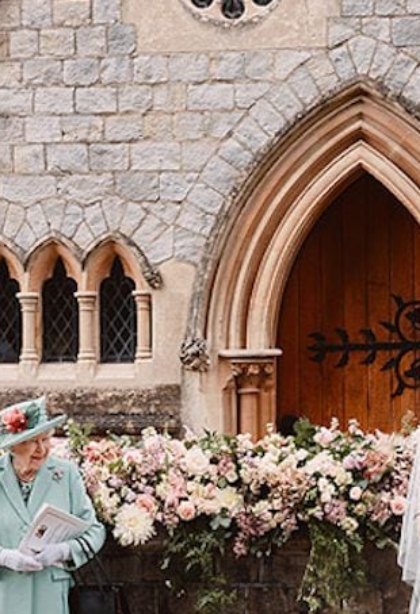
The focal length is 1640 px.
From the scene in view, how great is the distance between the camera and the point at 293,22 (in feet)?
31.9

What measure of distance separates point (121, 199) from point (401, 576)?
139 inches

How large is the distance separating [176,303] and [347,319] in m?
1.29

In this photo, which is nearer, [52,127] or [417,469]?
[417,469]

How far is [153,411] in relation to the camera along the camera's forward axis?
9.72m

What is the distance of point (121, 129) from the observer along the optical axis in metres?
9.85

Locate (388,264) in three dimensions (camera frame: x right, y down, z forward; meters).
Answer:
(1.14, -0.27, 10.48)

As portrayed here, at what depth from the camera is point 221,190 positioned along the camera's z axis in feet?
32.0

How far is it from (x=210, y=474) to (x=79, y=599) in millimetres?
915

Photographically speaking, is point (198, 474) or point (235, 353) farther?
point (235, 353)

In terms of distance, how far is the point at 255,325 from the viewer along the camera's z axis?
9.85 metres

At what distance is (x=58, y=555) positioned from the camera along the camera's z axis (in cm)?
679

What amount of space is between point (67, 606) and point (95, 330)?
3200mm

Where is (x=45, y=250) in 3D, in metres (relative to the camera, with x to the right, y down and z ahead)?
(-0.99, -0.34, 9.92)

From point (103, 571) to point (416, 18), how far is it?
3.91 m

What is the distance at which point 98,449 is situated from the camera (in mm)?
7877

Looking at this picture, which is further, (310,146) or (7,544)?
(310,146)

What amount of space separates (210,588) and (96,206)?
3153mm

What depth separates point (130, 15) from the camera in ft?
32.4

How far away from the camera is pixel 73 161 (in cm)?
988

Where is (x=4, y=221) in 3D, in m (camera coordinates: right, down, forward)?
(-1.25, -0.52, 9.96)
